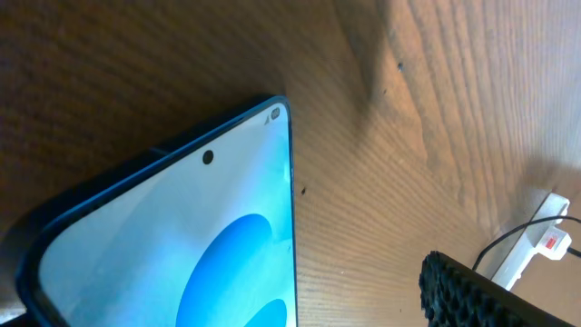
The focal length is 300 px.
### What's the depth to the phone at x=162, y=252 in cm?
8.3 cm.

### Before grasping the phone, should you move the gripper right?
No.

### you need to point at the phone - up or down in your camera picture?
Up.

